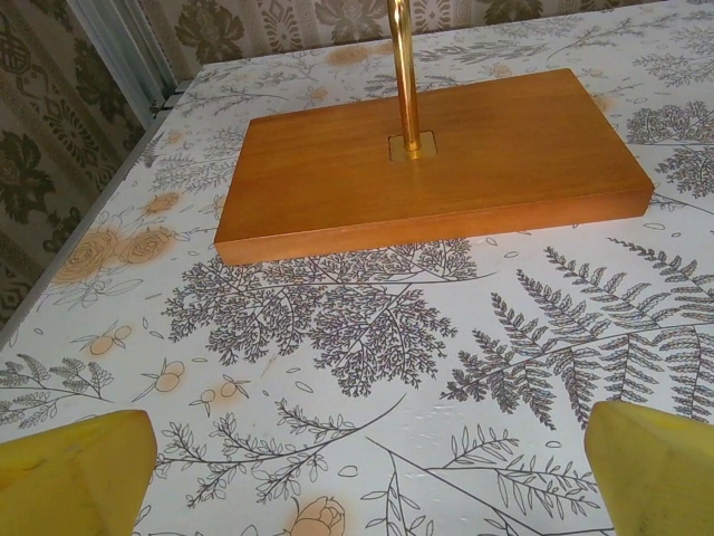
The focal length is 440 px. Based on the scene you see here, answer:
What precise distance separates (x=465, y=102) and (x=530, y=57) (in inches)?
4.08

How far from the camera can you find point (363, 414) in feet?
0.547

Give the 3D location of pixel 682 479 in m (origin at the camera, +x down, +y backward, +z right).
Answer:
(0.033, -0.067, 0.050)

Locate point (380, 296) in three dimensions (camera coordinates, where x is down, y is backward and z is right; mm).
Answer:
(13, -203, 9)

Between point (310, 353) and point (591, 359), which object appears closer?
point (591, 359)

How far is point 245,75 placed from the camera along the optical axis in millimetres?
394

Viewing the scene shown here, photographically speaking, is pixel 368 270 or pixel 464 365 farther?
pixel 368 270

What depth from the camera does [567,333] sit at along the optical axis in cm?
17.4

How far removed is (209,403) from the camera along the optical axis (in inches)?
7.14

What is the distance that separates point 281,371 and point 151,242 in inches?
5.16

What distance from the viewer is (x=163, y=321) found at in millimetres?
216

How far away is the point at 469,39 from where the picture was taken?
0.364 meters

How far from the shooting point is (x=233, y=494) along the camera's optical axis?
0.511 ft

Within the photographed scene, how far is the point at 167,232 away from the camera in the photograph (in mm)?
262

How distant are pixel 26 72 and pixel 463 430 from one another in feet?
1.311

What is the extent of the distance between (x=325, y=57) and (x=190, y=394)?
0.320 m

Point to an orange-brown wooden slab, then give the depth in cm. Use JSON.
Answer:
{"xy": [430, 162], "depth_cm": 23.3}

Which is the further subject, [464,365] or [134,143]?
[134,143]
